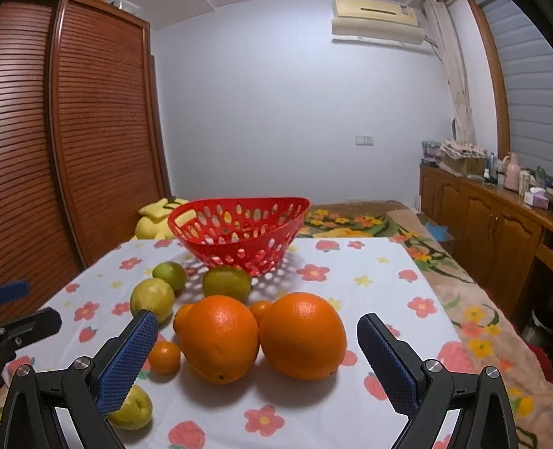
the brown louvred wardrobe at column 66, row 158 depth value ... 64 centimeters.
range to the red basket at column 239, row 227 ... 50 centimeters.
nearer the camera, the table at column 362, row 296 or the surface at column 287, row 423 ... The surface at column 287, row 423.
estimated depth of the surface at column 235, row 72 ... 190 centimeters.
